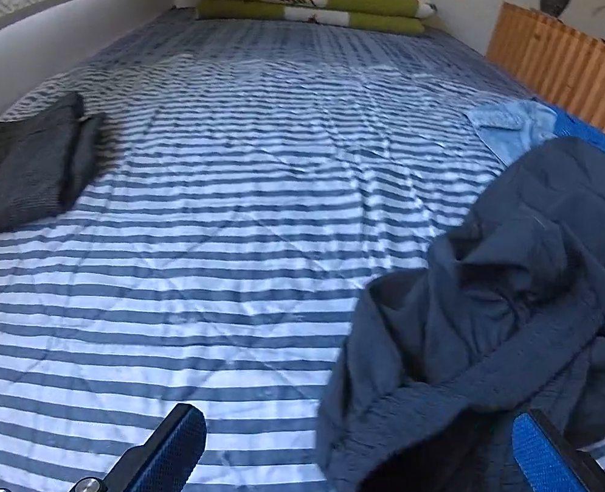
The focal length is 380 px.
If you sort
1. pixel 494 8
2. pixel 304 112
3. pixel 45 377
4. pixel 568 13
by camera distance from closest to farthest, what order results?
pixel 45 377, pixel 304 112, pixel 568 13, pixel 494 8

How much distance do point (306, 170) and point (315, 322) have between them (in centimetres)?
20.0

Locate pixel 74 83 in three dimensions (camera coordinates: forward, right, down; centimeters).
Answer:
(63.4, -48.8, -35.3)

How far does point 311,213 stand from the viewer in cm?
36.2

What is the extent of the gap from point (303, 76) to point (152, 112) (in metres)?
0.290

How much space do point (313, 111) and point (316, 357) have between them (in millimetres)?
391

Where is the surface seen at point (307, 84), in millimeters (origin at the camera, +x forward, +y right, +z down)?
(607, 2, -279)

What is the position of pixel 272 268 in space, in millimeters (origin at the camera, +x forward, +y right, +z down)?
(307, -24, 18)

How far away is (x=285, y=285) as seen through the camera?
0.966ft

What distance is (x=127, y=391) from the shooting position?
22.1cm

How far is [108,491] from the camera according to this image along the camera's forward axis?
0.061 metres

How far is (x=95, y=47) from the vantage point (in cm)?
86.8

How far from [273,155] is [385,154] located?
0.454ft

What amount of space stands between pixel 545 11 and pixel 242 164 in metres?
1.282

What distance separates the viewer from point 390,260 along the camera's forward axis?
32.1 cm

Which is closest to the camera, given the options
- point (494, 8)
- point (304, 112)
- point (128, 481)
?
point (128, 481)

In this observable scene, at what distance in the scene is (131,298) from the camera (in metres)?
0.276

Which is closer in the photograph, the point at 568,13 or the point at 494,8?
the point at 568,13

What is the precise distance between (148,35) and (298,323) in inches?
45.57

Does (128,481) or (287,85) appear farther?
(287,85)

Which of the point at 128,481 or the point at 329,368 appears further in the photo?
the point at 329,368

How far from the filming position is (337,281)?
0.302 meters

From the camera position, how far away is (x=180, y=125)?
482 mm
